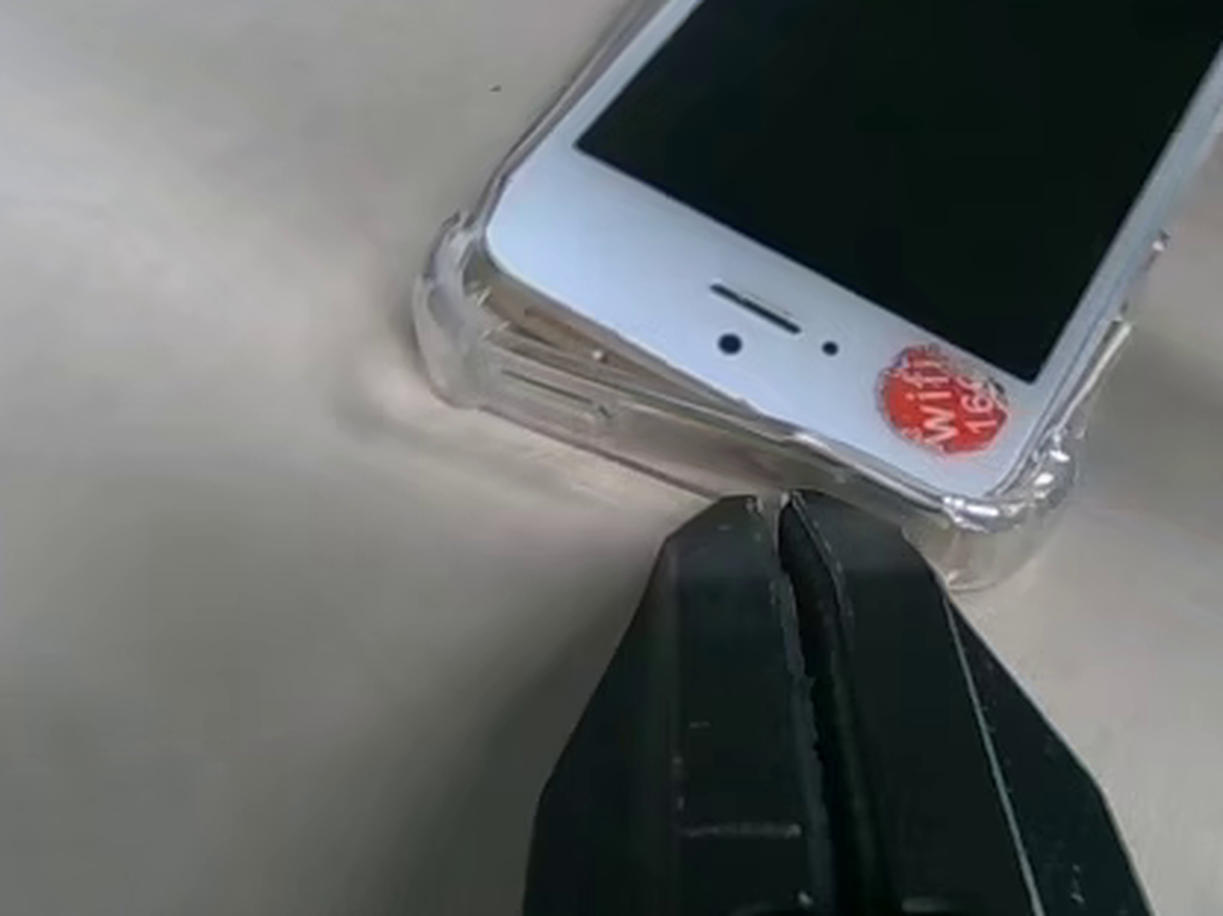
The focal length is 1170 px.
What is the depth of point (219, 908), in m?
0.087
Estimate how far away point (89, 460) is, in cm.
10.5
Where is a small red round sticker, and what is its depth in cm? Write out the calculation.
Pixel: (938, 402)
Endpoints: (885, 369), (991, 442)
Size in pixels = sqrt((991 - 885)^2 + (442 - 369)^2) = 129 px
Real size ≈ 1.1 cm
Depth = focal length * real size / size in pixels = 1170 * 1.1 / 129 = 10.0 cm
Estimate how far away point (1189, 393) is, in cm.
11.5
